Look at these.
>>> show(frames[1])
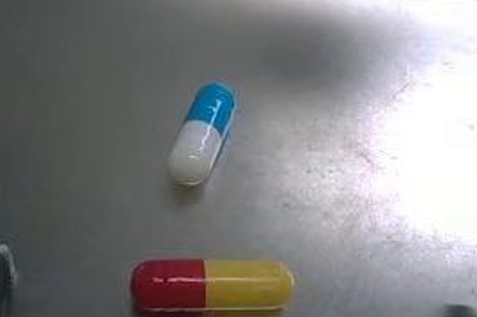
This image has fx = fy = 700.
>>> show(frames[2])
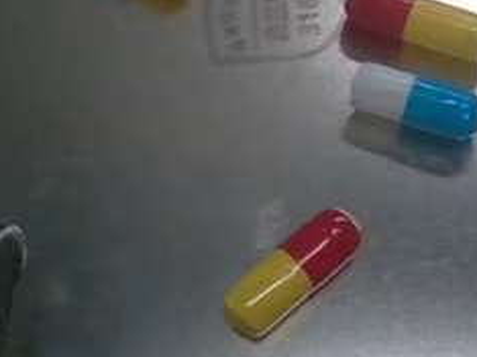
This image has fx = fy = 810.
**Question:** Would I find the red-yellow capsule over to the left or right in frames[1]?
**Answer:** Left.

